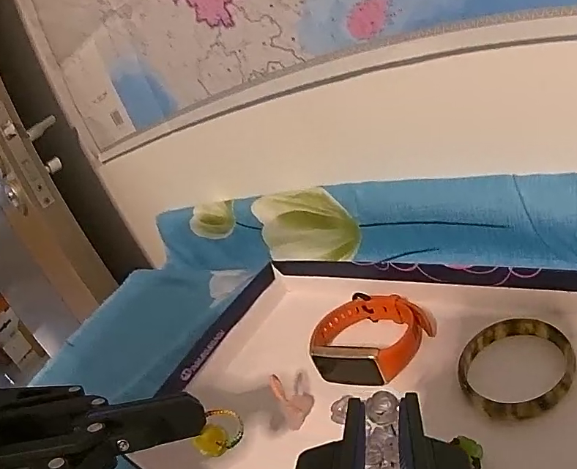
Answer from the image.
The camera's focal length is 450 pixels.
**What's the distance to pixel 68,116 from the camera position?**
0.639 meters.

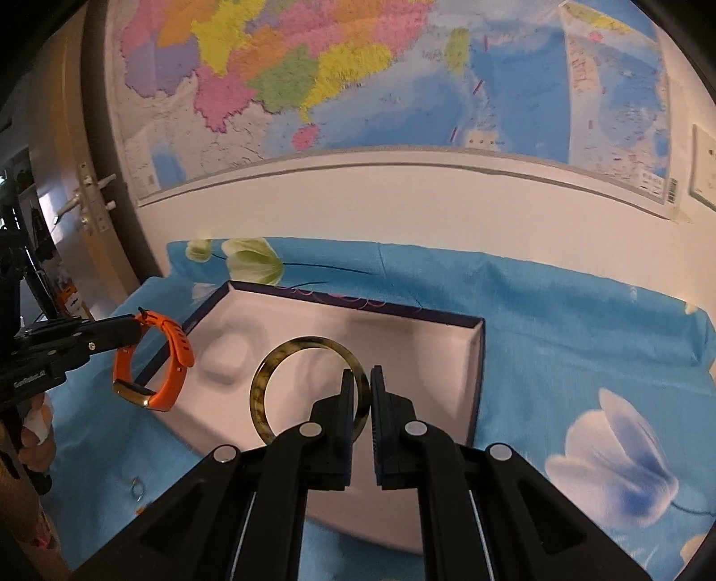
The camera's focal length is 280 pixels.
**What's the distance to pixel 356,179 from the camera position?**
0.276 meters.

